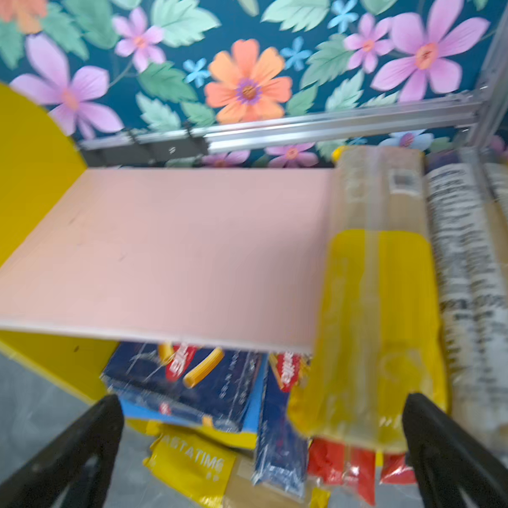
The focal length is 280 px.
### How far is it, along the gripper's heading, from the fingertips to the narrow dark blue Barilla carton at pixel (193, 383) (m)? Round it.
Estimated 0.20 metres.

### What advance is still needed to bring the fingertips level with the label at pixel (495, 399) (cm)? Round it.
That'd be 3 centimetres.

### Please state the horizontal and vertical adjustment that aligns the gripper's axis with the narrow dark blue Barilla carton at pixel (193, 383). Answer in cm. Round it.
Go 9 centimetres left and 24 centimetres down.

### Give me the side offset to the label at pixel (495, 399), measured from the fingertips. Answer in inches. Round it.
4 inches right or so.

